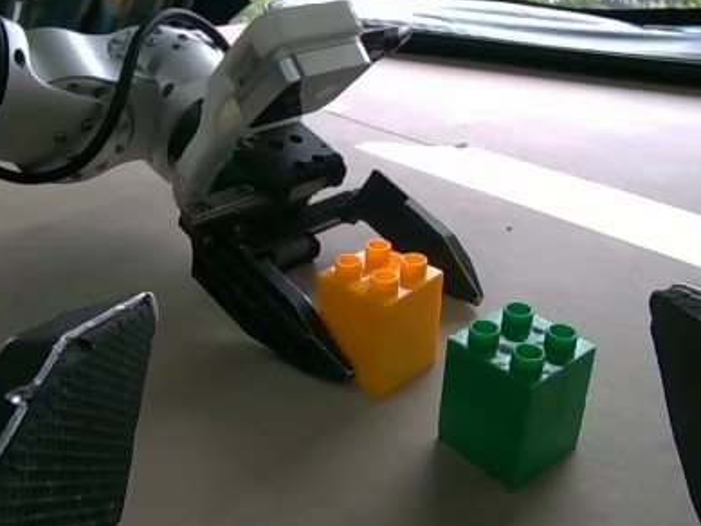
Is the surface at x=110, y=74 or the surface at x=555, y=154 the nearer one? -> The surface at x=110, y=74.
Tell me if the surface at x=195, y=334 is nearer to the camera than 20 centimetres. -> No.
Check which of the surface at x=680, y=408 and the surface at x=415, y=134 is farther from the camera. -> The surface at x=415, y=134.
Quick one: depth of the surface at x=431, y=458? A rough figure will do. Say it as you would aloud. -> Twenty-one centimetres.
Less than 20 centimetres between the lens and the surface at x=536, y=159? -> No.
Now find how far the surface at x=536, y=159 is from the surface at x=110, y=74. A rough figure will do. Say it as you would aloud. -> Twenty-five centimetres.
